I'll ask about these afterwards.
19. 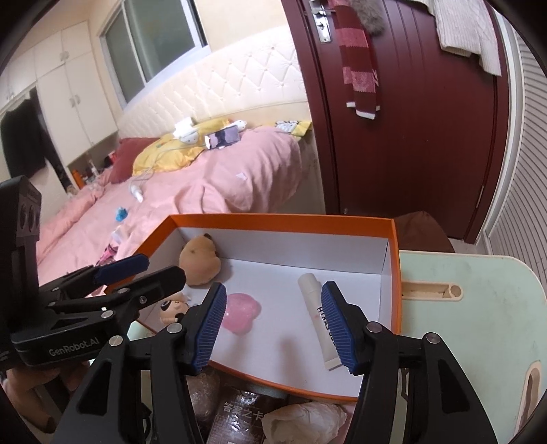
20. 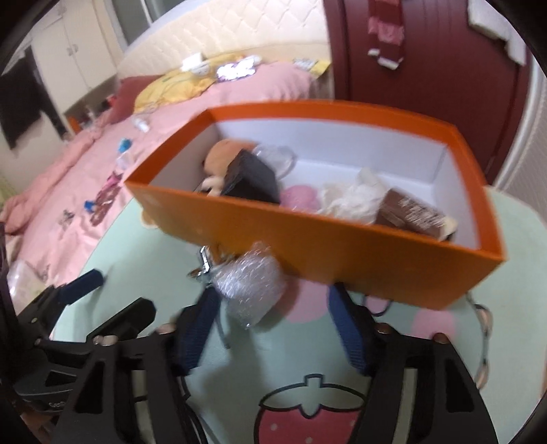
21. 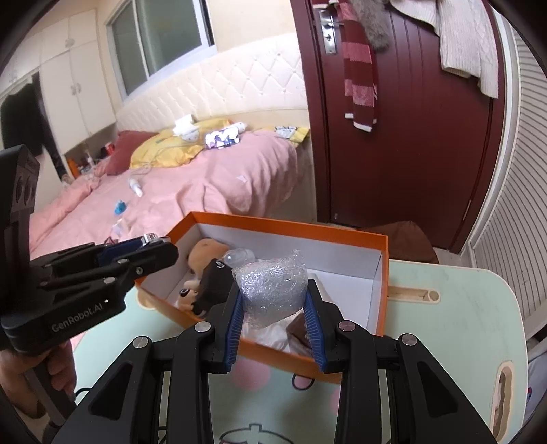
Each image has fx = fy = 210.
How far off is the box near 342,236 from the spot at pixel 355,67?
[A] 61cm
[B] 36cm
A
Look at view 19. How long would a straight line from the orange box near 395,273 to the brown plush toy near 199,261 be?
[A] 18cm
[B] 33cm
A
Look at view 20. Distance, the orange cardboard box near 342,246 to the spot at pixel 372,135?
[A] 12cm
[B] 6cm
A
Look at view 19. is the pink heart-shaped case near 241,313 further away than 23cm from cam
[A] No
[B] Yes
A
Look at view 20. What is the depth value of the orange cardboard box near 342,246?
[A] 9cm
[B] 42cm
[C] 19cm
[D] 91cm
A
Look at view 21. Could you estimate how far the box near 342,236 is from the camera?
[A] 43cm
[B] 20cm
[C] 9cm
B
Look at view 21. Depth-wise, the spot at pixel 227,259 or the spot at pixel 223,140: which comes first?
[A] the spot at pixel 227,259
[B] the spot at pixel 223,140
A
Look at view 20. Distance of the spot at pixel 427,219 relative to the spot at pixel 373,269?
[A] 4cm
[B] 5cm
A
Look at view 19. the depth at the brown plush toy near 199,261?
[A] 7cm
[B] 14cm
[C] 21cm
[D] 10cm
C
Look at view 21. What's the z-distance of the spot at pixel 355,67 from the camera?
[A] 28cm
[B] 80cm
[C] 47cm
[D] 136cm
C
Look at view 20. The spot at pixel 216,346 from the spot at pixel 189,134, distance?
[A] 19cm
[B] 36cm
A
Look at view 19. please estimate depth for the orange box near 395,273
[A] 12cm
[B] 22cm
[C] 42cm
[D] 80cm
A
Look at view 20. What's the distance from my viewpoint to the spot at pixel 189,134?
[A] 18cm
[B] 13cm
A
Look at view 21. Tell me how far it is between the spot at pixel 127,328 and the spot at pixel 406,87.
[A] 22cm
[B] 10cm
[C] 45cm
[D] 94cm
D
